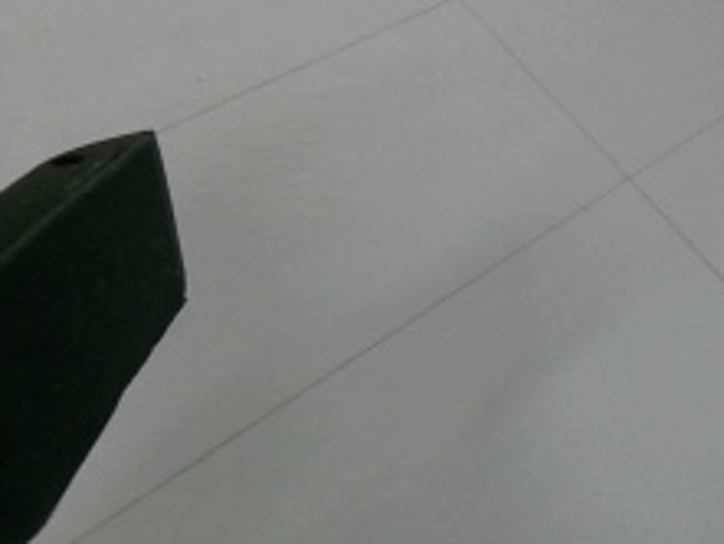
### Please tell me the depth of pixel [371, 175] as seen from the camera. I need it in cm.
21.9 cm

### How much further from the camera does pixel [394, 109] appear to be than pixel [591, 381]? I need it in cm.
4.0 cm

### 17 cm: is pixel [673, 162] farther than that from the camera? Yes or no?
Yes

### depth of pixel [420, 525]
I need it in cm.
17.7 cm

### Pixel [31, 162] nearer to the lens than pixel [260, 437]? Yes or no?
No

